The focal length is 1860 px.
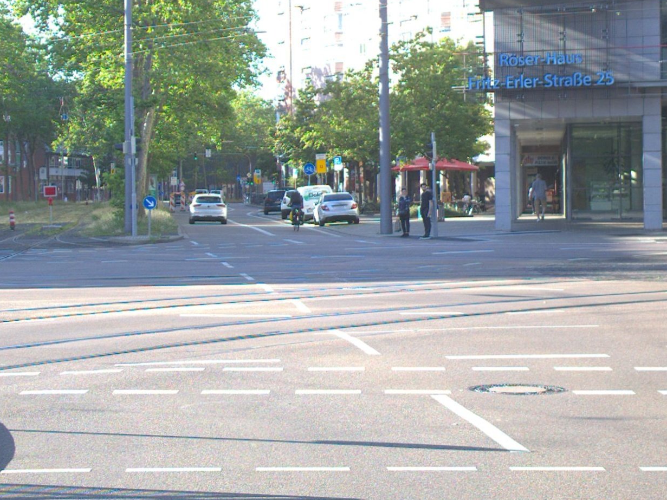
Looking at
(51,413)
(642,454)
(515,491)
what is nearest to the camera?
(515,491)

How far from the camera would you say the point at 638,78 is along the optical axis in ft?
206

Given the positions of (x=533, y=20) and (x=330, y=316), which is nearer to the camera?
(x=330, y=316)

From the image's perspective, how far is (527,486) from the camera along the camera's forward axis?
9853 mm

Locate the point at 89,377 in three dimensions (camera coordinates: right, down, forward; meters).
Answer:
(-2.07, 1.07, 15.67)

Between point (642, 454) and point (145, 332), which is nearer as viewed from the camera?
point (642, 454)

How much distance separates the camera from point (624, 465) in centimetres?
1044

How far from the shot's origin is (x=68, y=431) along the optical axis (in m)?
12.0

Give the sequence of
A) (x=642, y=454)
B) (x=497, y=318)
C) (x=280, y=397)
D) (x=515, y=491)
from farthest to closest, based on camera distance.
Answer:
(x=497, y=318) > (x=280, y=397) > (x=642, y=454) > (x=515, y=491)

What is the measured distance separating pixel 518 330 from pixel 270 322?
3.71 m

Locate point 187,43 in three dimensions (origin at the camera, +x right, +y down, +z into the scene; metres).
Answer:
(-6.17, -8.67, 78.41)

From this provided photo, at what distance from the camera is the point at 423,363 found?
16.7 m

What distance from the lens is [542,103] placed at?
211ft

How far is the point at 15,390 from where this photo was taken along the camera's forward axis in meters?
14.6

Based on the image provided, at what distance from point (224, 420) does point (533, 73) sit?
52.9m

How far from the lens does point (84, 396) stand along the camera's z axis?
14144 mm

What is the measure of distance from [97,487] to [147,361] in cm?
758

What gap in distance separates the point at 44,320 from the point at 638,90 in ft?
141

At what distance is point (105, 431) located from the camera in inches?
470

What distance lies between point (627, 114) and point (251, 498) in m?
55.3

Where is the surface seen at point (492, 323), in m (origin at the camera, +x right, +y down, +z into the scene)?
(1.81, 0.83, 21.18)

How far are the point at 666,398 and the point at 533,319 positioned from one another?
8132 millimetres

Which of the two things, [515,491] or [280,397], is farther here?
[280,397]
